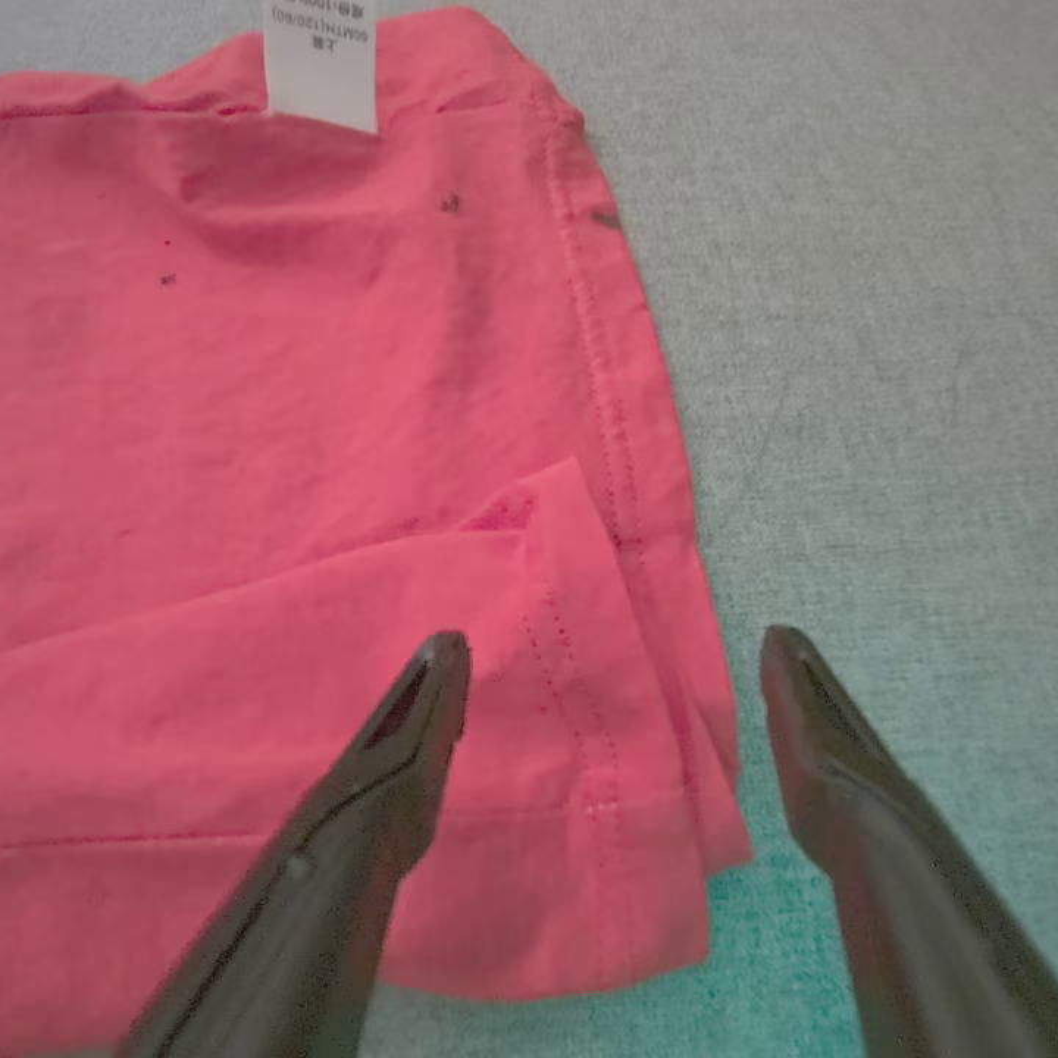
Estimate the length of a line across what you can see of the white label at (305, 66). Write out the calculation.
Actual size ~ 2.5 cm
Edges: (265, 66), (375, 66)
Size in the image = 375 - 265 = 110 px
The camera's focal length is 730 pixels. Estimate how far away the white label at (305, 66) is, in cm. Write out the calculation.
Distance = focal length * actual size / size in the image = 730 * 2.5 / 110 = 16.6 cm
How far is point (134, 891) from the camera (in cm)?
10.6
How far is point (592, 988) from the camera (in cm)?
10.7
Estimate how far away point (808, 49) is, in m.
0.224
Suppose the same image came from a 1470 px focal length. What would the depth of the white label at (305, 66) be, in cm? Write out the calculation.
Distance = focal length * actual size / size in the image = 1470 * 2.5 / 110 = 33.4 cm
